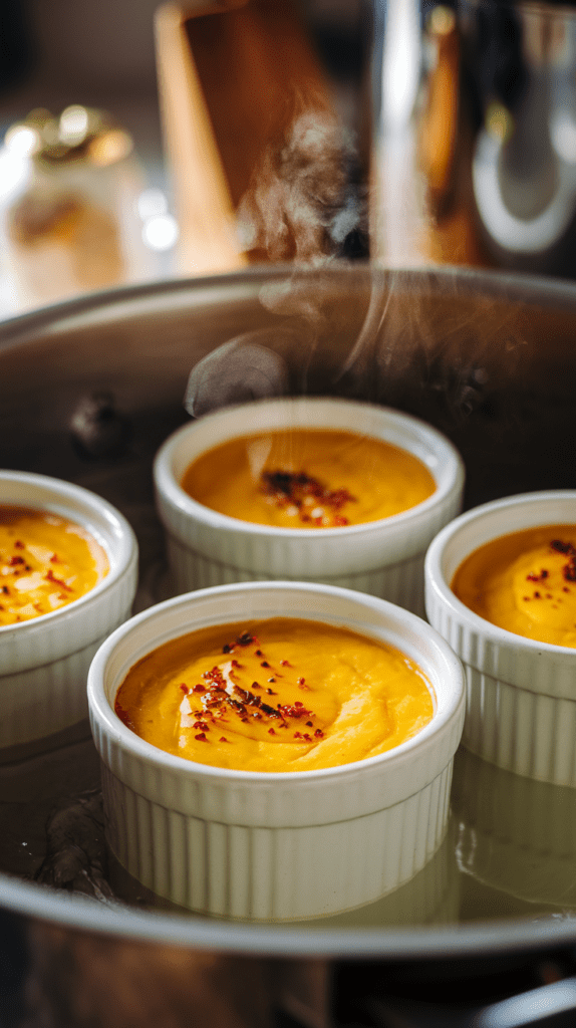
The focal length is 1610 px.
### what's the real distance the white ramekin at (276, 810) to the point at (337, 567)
12.6cm.

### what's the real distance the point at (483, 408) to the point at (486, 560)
7.9cm.

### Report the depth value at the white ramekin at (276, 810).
37.5cm.

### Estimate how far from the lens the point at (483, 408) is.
54.6cm.

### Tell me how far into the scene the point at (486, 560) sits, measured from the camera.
48.5cm.

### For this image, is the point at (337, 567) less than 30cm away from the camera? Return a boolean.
False

